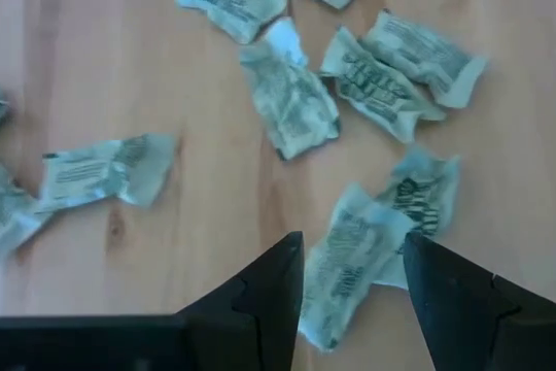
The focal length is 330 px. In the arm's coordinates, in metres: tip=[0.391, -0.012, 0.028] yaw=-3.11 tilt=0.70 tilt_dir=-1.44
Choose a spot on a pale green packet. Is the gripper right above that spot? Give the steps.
Pale green packet: pixel (293, 102)
Going straight down, the gripper lands at: (356, 251)
Offset right in the picture ≈ -0.024 m
Offset up in the picture ≈ 0.063 m
Picture right, in the arm's axes = (cos(yaw), sin(yaw)) = (cos(-3.11), sin(-3.11)) = (-1.000, -0.032)
Picture up, in the arm's axes = (-sin(yaw), cos(yaw)) = (0.032, -1.000)
Move = offset right * picture right + offset up * picture up = -0.024 * (-1.000, -0.032) + 0.063 * (0.032, -1.000) = (0.026, -0.062) m
Target = tip + move = (0.391, -0.012) + (0.026, -0.062) = (0.417, -0.074) m
Length of the move = sqrt(0.026^2 + (-0.062)^2) = 0.067 m
Lined up (within 0.02 m)? 0.067 >= 0.02, so no
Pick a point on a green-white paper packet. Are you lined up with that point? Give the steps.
Green-white paper packet: pixel (380, 93)
Going straight down, the gripper lands at: (356, 251)
Offset right in the picture ≈ 0.012 m
Offset up in the picture ≈ 0.064 m
Picture right, in the arm's axes = (cos(yaw), sin(yaw)) = (cos(-3.11), sin(-3.11)) = (-1.000, -0.032)
Picture up, in the arm's axes = (-sin(yaw), cos(yaw)) = (0.032, -1.000)
Move = offset right * picture right + offset up * picture up = 0.012 * (-1.000, -0.032) + 0.064 * (0.032, -1.000) = (-0.010, -0.064) m
Target = tip + move = (0.391, -0.012) + (-0.010, -0.064) = (0.381, -0.076) m
Length of the move = sqrt((-0.010)^2 + (-0.064)^2) = 0.065 m
Lined up (within 0.02 m)? 0.065 >= 0.02, so no
